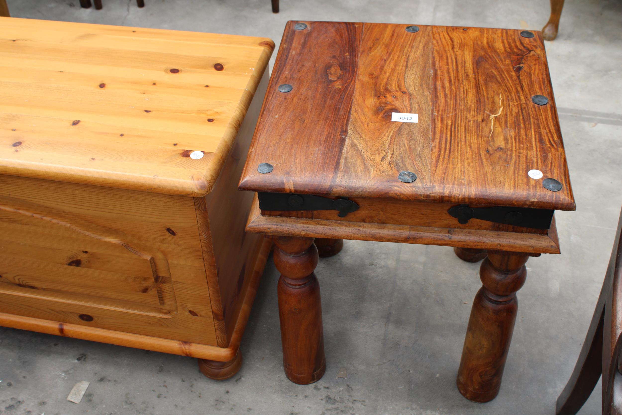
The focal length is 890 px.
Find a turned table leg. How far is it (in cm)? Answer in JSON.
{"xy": [491, 325], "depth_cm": 150.3}
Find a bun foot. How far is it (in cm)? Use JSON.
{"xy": [221, 368], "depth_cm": 167.2}
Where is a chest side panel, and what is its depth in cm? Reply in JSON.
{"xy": [230, 231], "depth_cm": 161.2}
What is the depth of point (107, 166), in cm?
140.9
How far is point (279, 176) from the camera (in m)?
1.349
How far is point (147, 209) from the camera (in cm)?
144.5
